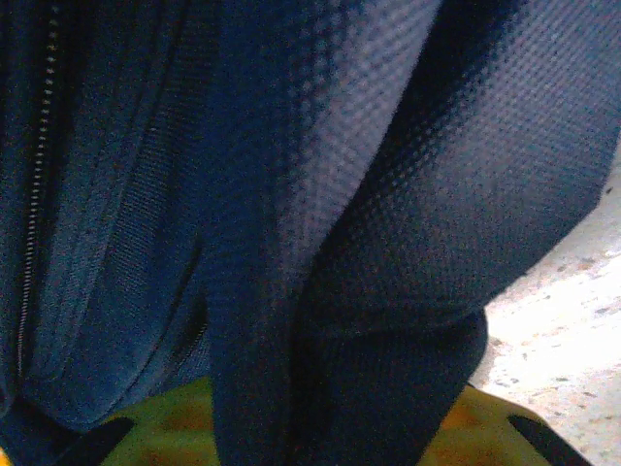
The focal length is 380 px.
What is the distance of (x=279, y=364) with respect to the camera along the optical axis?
60 mm

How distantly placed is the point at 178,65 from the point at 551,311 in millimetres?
108

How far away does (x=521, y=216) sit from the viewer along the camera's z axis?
0.233 feet

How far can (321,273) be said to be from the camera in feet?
0.200

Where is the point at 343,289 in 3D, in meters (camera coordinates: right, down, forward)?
(0.005, 0.009, 0.062)

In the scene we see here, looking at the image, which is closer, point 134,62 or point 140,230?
point 134,62

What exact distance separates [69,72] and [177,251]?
5.0 centimetres

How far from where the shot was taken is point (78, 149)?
3.94 inches

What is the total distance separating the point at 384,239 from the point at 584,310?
0.065m

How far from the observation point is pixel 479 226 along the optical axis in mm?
67

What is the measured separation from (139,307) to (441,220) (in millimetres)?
93

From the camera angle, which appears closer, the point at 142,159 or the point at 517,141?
the point at 517,141

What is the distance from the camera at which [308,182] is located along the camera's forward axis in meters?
0.051

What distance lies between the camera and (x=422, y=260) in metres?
0.065

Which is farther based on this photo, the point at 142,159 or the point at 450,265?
the point at 142,159

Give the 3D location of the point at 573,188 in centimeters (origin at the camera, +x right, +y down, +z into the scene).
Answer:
(5.1, -0.9, 7.4)

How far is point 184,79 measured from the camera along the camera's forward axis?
83mm

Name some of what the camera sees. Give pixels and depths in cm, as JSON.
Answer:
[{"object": "navy fabric", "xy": [388, 194], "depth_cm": 6.0}]
